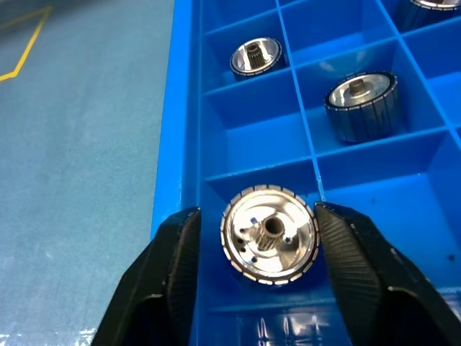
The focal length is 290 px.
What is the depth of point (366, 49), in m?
0.14
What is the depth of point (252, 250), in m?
0.11
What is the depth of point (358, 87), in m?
0.14
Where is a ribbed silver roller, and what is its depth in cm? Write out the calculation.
Pixel: (269, 227)
Endpoints: (270, 185), (270, 284)
Span in pixels = 284 - 185 = 99 px
Physical span ≈ 3.8 cm
Distance = focal length × physical span / span in pixels = 290 × 3.8 / 99 = 11.1 cm
